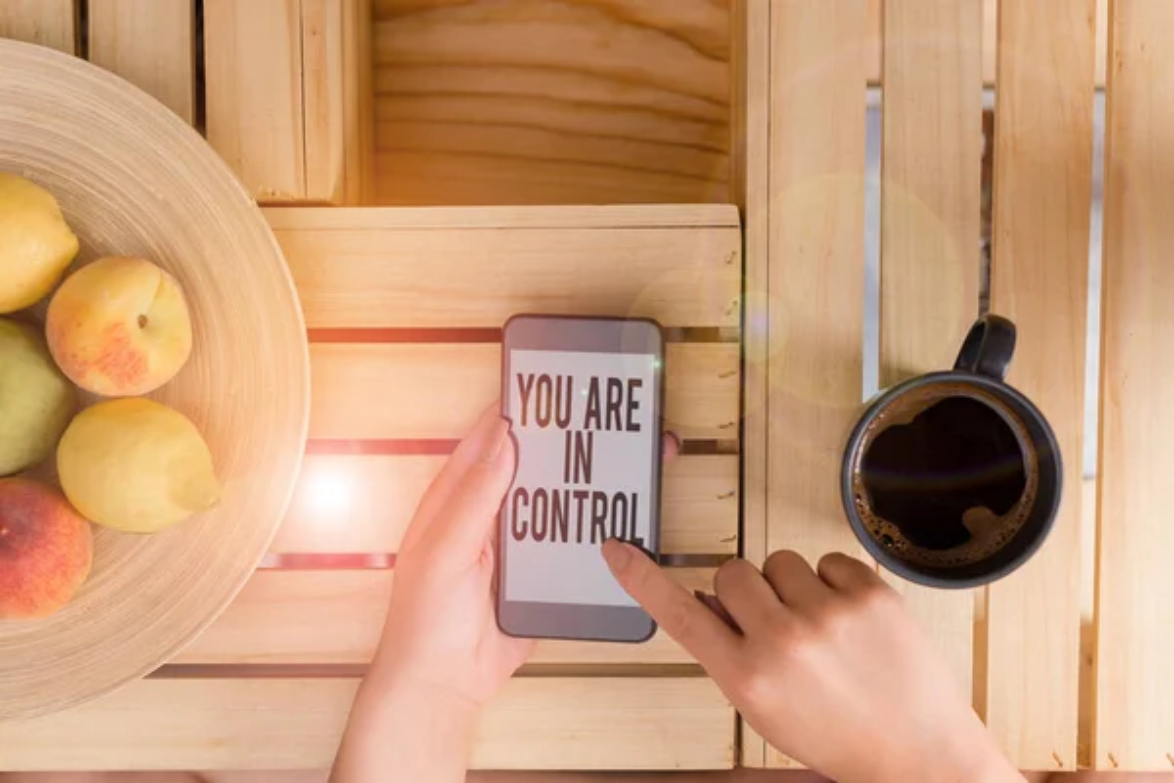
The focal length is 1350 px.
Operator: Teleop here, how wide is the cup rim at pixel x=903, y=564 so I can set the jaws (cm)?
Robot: 9.6 centimetres
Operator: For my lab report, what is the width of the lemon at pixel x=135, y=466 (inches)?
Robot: 2.3 inches
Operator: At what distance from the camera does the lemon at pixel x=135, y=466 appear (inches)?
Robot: 23.1 inches
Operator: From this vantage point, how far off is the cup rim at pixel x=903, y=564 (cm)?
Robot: 58.7 centimetres
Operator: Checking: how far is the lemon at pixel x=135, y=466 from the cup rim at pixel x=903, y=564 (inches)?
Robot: 13.2 inches
